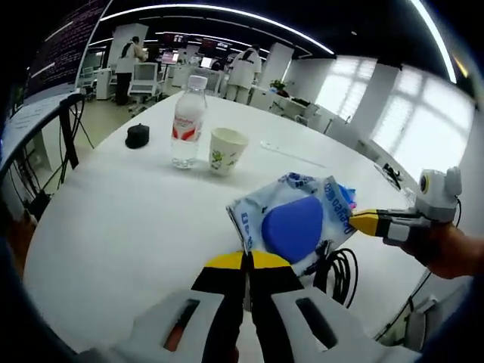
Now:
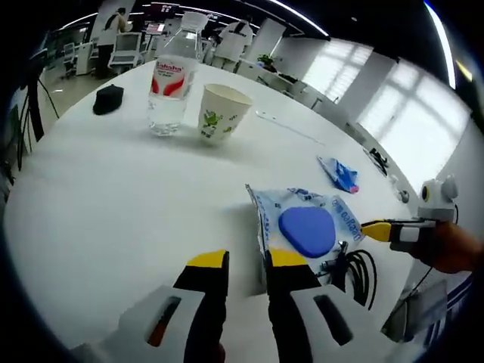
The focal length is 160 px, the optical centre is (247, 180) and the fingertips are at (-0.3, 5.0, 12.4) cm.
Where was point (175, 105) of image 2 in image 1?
[190, 146]
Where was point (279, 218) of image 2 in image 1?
[263, 221]
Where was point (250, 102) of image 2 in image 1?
[246, 142]
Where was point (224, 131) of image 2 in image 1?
[228, 165]
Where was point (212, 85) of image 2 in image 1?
[217, 130]
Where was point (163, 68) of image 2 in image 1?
[180, 121]
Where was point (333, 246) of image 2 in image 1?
[317, 243]
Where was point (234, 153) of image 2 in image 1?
[240, 180]
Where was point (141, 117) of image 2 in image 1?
[165, 152]
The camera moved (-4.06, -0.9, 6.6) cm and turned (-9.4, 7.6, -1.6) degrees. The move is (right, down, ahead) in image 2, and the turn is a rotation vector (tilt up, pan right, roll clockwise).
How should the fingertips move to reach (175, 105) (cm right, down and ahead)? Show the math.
In image 1: (190, 146)
Lens distortion: too large to triangulate
Depth by eye ≈ 17.5 cm
Right of the camera ≈ -9.2 cm
Down from the camera ≈ -9.6 cm
From the fingertips = (right, down, depth) − fingertips = (-9.2, -9.6, 17.5) − (-0.3, 5.0, 12.4) = (-8.9, -14.6, 5.1) cm
Between the fingers? no
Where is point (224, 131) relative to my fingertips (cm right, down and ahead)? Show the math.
In image 1: (228, 165)
Lens distortion: small
Without the rotation = (228, 165) rotated by (9.4, -7.6, 1.6) degrees = (206, 136)
Parallax in x = 206 − 224 = -18 px
Pixels from centre = 206 − 247 = -41 px
Depth = (focal length × move right − pixels from centre × move ahead) ÷ parallax = (160 × (-4.06) − (-41) × 6.6) ÷ (-18) = (-649.6 − (-270.6)) ÷ (-18) = -379 ÷ (-18) = 21.1 cm
Right of the camera ≈ -3.1 cm
Down from the camera ≈ -6.6 cm
From the fingertips = (right, down, depth) − fingertips = (-3.1, -6.6, 21.1) − (-0.3, 5.0, 12.4) = (-2.8, -11.6, 8.7) cm
Between the fingers? no
